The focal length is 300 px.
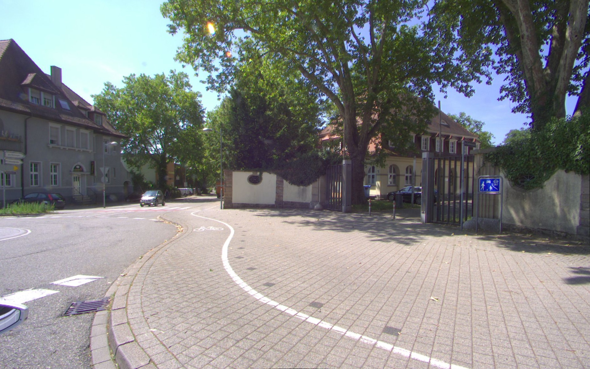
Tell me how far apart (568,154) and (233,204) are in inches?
735

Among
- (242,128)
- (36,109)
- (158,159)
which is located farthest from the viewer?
(158,159)

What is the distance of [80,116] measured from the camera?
3318cm

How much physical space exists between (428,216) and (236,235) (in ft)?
28.3

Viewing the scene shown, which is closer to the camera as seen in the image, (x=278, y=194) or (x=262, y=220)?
(x=262, y=220)

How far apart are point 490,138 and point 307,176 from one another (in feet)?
136

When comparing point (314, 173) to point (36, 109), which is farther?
point (36, 109)

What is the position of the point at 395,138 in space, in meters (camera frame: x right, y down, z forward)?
(8.05, -3.99, 24.18)

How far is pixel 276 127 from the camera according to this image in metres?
22.3

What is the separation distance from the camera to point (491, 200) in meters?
10.8

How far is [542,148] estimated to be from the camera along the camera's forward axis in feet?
30.1

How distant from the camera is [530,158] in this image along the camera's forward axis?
31.5 feet

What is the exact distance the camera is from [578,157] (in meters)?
8.05

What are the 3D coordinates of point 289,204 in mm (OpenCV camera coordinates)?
(-412, 1008, 21540)

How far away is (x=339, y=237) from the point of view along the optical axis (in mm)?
9271

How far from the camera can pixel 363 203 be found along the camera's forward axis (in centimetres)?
2159

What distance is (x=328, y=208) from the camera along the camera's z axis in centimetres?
1944

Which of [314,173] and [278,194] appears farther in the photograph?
[278,194]

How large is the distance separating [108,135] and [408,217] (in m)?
39.0

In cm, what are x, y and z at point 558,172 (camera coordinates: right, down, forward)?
(780, -50, 894)

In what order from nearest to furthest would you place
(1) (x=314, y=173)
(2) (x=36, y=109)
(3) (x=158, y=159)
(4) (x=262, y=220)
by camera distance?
(4) (x=262, y=220), (1) (x=314, y=173), (2) (x=36, y=109), (3) (x=158, y=159)

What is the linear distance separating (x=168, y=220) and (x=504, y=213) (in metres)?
13.9

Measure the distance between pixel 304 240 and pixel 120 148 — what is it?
41452mm
